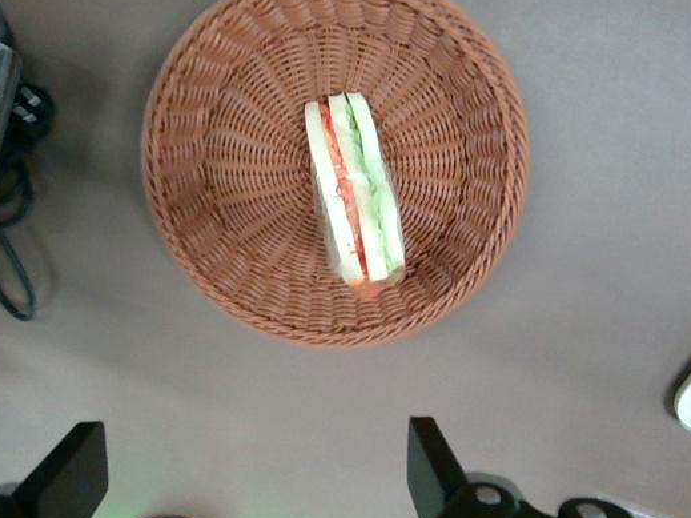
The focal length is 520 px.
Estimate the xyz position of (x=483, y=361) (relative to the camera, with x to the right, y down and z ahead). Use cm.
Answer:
(13.5, 10.0, 51.1)

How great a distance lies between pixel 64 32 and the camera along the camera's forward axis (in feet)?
1.352

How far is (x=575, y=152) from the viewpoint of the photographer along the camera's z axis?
43.3cm

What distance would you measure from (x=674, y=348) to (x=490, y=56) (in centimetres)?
33.8

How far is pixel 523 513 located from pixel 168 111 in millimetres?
365

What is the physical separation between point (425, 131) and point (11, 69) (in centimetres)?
30.9

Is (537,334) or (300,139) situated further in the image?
(537,334)

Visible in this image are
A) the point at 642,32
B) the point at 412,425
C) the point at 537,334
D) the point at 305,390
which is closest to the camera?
the point at 412,425

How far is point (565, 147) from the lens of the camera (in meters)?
0.432

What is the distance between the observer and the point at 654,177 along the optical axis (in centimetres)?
43.9

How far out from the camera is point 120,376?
53.7 centimetres

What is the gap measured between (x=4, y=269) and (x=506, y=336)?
1.622 ft

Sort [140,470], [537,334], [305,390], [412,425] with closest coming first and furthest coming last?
[412,425], [537,334], [305,390], [140,470]

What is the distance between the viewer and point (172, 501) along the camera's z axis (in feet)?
1.965

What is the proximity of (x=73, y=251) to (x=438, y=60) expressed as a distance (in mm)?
373

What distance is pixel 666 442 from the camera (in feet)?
1.760

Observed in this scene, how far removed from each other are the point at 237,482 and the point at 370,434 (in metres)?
0.168

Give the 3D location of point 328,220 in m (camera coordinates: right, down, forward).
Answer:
(-0.012, -0.027, 0.361)

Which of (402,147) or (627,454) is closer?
(402,147)

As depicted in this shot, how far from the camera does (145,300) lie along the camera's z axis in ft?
1.648

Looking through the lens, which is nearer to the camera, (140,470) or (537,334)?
(537,334)

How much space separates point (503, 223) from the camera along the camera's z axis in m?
0.395

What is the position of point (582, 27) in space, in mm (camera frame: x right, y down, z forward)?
(181, -177, 398)
